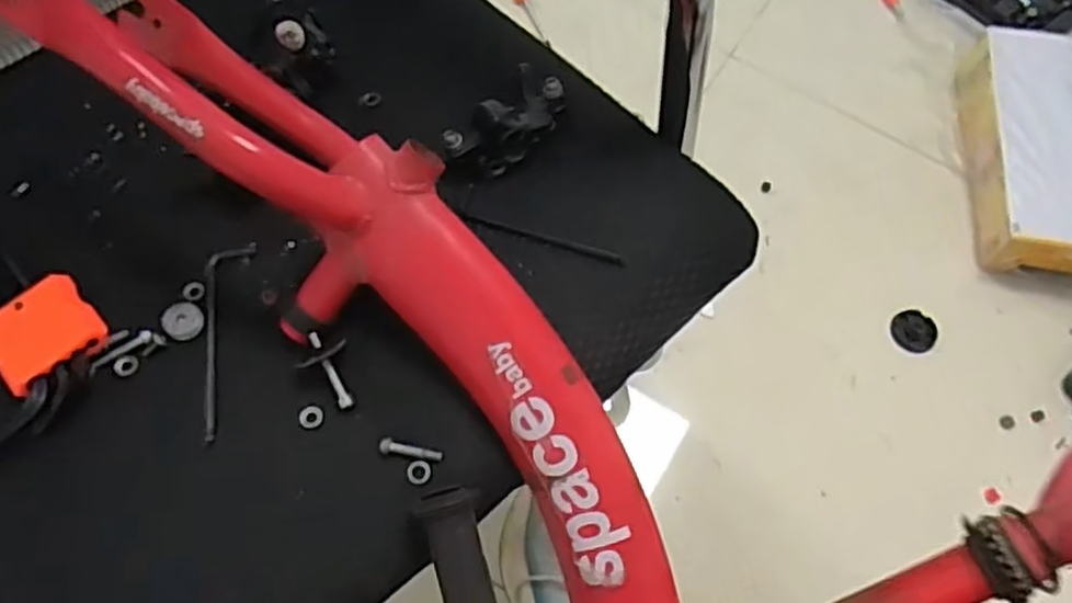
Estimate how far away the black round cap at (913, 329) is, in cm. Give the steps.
Endpoints: (889, 331), (938, 331)
Physical span ≈ 6.1 cm
Apparent span = 938 − 889 = 49 px
Focal length ≈ 790 px
Depth = focal length × physical span / apparent span = 790 × 6.1 / 49 = 98.3 cm
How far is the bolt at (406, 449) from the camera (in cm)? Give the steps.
Endpoints: (378, 445), (443, 454)
Physical span ≈ 3.5 cm
Apparent span = √((443 − 378)² + (454 − 445)²) = 66 px
Depth = focal length × physical span / apparent span = 790 × 3.5 / 66 = 41.9 cm
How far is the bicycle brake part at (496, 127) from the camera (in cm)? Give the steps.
Endpoints: (453, 165), (555, 76)
Physical span ≈ 8.6 cm
Apparent span = √((555 − 453)² + (165 − 76)²) = 135 px
Depth = focal length × physical span / apparent span = 790 × 8.6 / 135 = 50.3 cm
